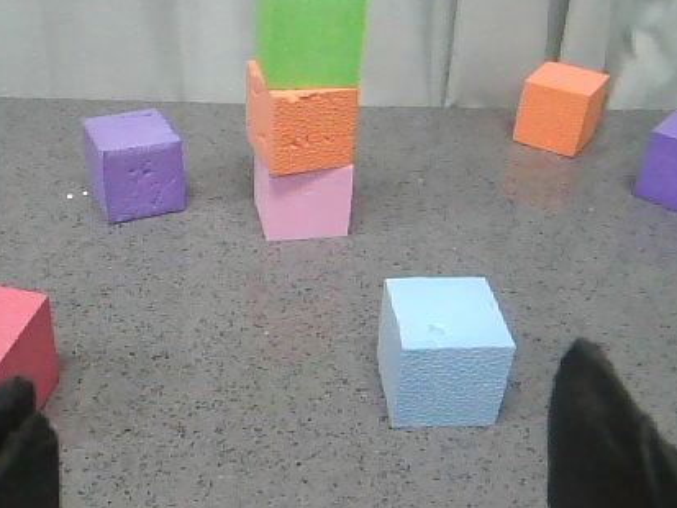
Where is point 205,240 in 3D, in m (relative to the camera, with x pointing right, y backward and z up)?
(-0.097, -0.584, 0.010)

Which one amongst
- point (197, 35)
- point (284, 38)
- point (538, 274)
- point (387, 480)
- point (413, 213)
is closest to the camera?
point (387, 480)

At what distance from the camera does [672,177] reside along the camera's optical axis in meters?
0.659

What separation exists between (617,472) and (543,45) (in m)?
0.749

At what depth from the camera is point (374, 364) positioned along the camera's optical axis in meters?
0.487

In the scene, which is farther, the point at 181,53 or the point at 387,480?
the point at 181,53

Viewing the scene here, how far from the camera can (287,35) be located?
504mm

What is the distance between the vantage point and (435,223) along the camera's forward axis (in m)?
0.627

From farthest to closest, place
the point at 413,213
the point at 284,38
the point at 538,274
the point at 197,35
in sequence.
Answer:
the point at 197,35 → the point at 413,213 → the point at 538,274 → the point at 284,38

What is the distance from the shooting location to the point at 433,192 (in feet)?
2.191

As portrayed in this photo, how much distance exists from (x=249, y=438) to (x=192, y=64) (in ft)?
1.455

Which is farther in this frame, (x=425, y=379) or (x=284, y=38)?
(x=284, y=38)

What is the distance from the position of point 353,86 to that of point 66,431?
0.279m

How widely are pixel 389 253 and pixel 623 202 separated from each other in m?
0.221

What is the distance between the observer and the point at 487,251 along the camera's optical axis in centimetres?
59.9

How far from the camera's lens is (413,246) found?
1.963 feet

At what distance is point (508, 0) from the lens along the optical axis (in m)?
0.752

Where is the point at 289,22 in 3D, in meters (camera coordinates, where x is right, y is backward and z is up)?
(-0.030, -0.499, 0.143)

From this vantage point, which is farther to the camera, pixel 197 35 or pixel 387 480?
pixel 197 35

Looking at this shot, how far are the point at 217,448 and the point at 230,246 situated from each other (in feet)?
0.629

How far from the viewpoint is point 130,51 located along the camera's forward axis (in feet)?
2.456

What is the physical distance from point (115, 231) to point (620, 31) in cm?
53.3

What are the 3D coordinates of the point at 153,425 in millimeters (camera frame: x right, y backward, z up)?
(-100, -433, -93)
